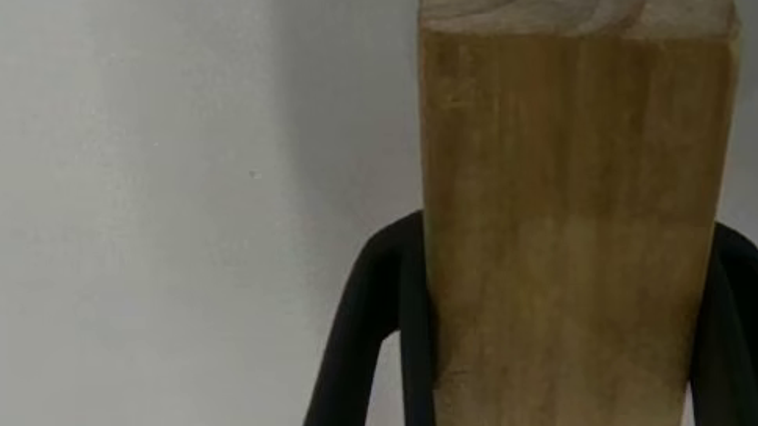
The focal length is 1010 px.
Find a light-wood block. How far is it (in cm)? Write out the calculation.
Pixel: (572, 185)
Endpoints: (423, 209), (716, 209)
Size in the image = 716 - 423 = 293 px
Actual size ≈ 2.8 cm
Distance from the camera = focal length · actual size / size in the image = 1010 · 2.8 / 293 = 9.7 cm
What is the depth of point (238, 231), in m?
0.142
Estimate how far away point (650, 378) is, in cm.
10.9
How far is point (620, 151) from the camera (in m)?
0.093
